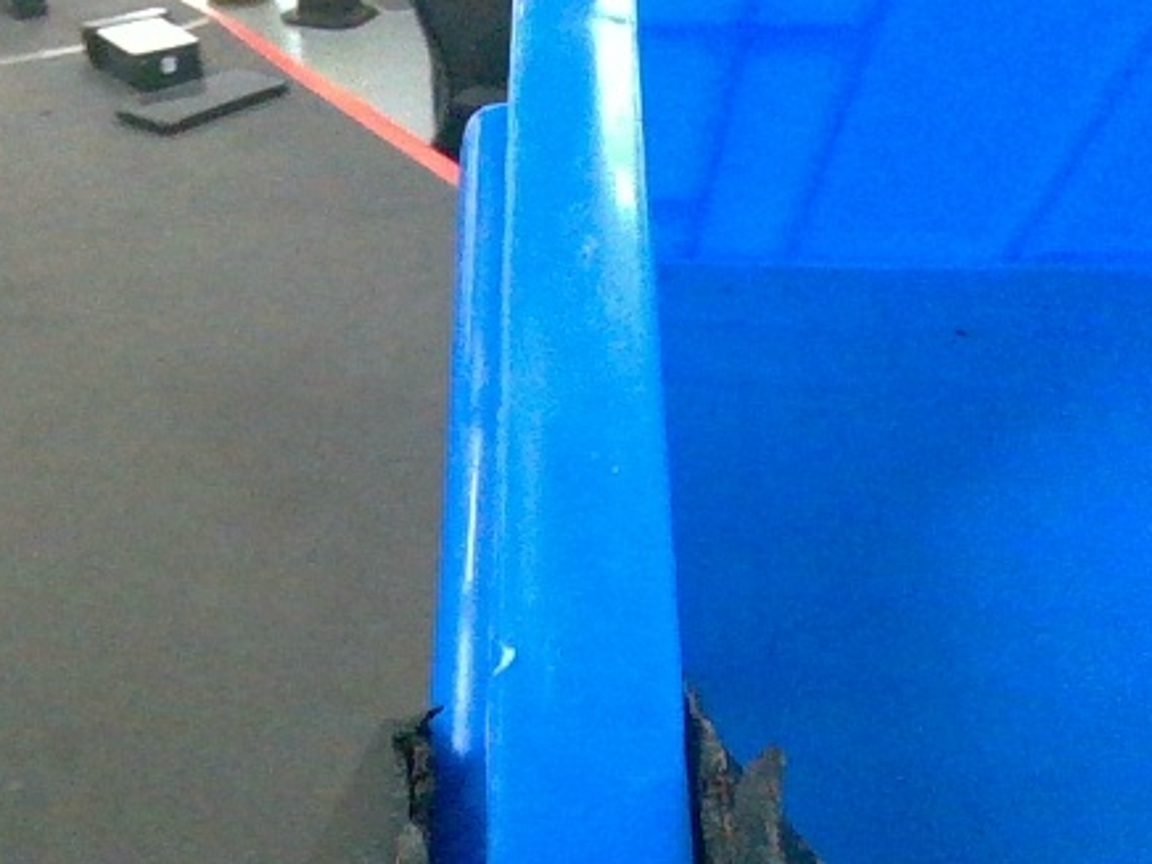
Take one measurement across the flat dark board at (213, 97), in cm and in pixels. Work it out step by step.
True size: about 16.5 cm
Endpoints: (127, 123), (282, 77)
Size in pixels = sqrt((282 - 127)^2 + (123 - 77)^2) = 162 px
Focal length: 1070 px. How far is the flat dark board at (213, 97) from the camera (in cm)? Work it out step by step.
Depth = focal length * true size / size in pixels = 1070 * 16.5 / 162 = 109.0 cm
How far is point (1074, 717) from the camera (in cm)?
24.7
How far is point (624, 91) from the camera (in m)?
0.123
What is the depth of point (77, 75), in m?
1.111
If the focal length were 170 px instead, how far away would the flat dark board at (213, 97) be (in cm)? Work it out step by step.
Depth = focal length * true size / size in pixels = 170 * 16.5 / 162 = 17.3 cm
